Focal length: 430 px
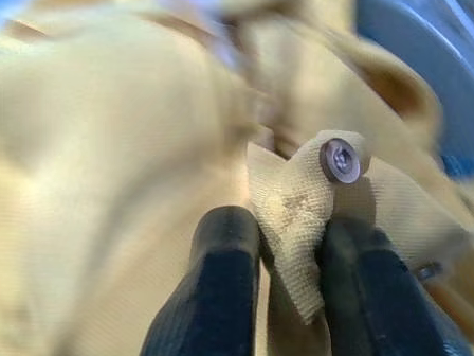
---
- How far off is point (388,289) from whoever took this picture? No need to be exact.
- approximately 7 cm
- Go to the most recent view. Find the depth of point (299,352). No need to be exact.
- approximately 9 cm
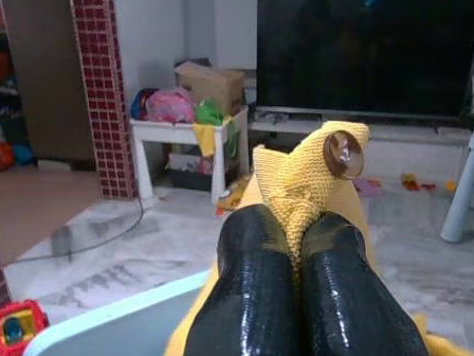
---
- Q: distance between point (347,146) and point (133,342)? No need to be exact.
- approximately 35 cm
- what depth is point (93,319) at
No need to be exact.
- approximately 37 cm
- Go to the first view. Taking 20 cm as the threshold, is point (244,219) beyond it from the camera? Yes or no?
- no
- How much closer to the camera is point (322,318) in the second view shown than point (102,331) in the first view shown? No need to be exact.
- 4 cm
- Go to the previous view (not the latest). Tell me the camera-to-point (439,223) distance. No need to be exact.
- approximately 11 cm
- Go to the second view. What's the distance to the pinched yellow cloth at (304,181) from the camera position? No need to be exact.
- approximately 9 cm
